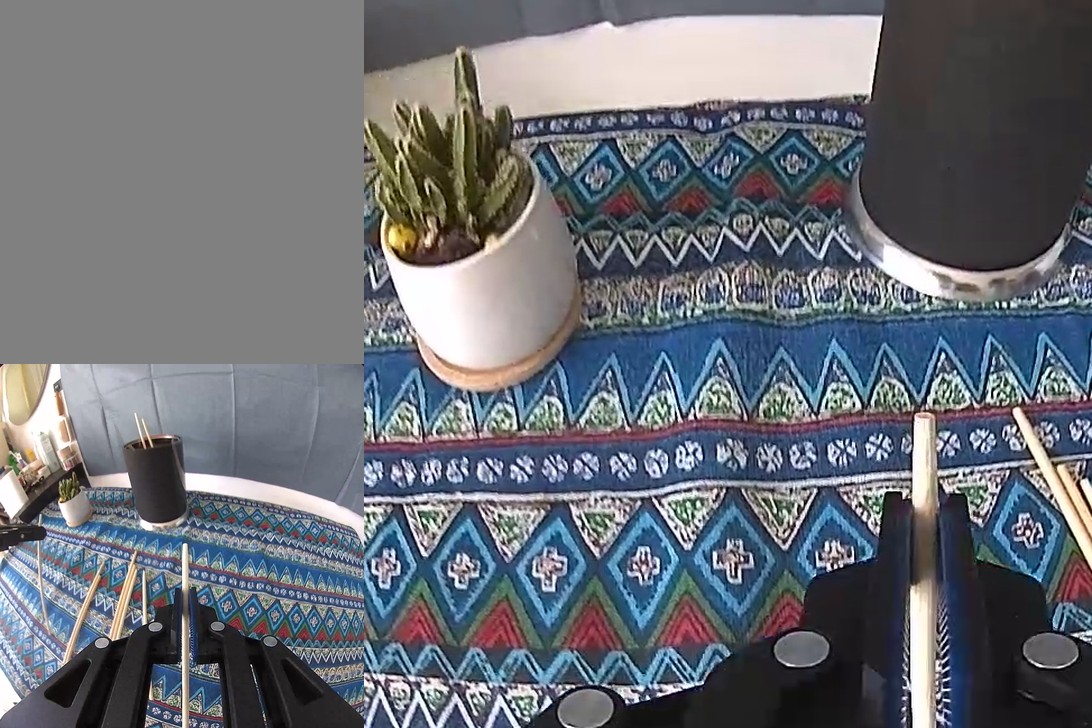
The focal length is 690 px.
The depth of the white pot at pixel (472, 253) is 0.25 m.
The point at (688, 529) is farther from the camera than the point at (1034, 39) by 0.05 m.
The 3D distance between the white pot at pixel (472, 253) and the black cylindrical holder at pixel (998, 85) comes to 0.20 m.
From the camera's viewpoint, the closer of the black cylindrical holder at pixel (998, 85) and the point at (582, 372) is the black cylindrical holder at pixel (998, 85).
